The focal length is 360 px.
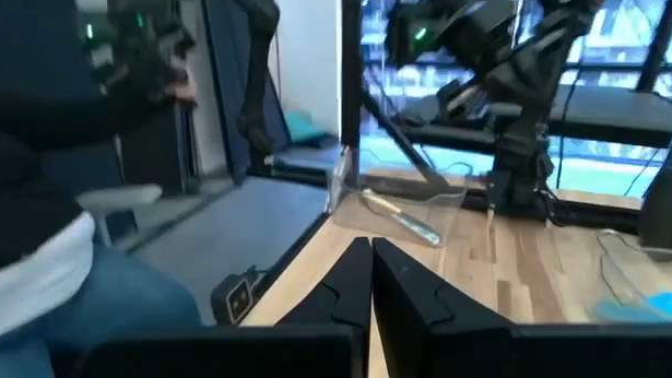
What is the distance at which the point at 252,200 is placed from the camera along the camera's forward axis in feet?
8.39

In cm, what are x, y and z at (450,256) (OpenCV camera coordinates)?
(19.3, 11.3, 59.4)

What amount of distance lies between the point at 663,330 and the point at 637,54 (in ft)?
4.94

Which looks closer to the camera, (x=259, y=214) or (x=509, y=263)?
(x=509, y=263)

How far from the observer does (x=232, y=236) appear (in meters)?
2.14

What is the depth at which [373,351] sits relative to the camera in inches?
16.67

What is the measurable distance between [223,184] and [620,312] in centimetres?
271.9

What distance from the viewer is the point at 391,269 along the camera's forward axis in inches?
3.21

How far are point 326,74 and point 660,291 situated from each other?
3476mm

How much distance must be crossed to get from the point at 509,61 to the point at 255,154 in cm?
62.2

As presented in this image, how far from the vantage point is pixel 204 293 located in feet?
5.52

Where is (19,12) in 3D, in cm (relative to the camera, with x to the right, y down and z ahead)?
(-123.7, -68.8, 138.4)

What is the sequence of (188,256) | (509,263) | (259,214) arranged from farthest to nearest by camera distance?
1. (259,214)
2. (188,256)
3. (509,263)

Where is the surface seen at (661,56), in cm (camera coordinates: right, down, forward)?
(101.8, -41.5, 108.4)

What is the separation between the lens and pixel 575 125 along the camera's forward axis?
2.872ft

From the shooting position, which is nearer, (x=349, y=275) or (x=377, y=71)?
(x=349, y=275)

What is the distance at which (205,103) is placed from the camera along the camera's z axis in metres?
2.79

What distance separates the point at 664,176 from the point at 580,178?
1.001 feet

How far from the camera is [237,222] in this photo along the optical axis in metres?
2.29

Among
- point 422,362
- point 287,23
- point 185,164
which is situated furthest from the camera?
point 287,23

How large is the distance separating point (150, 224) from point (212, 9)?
153.1 cm

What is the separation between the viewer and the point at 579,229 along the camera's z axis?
66.4cm

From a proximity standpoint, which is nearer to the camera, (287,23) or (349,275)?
(349,275)
